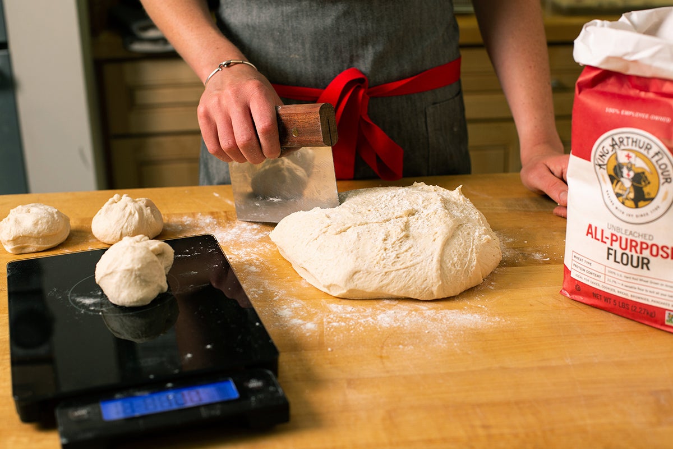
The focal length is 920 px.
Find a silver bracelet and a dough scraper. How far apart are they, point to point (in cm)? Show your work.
Silver bracelet: at (226, 65), depth ≈ 115.9 cm
Dough scraper: at (290, 168), depth ≈ 114.2 cm
Gap in the image plane ≈ 15.3 cm
Depth gap = 115.9 − 114.2 = 1.7 cm
Total distance = √(gap in the image plane² + depth gap²) = √(15.3² + 1.7²) = 15.4 cm
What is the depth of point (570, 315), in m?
0.960
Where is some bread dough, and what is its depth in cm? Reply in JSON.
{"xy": [391, 243], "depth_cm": 101.2}
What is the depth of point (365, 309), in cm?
98.1
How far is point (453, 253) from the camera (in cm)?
101.1
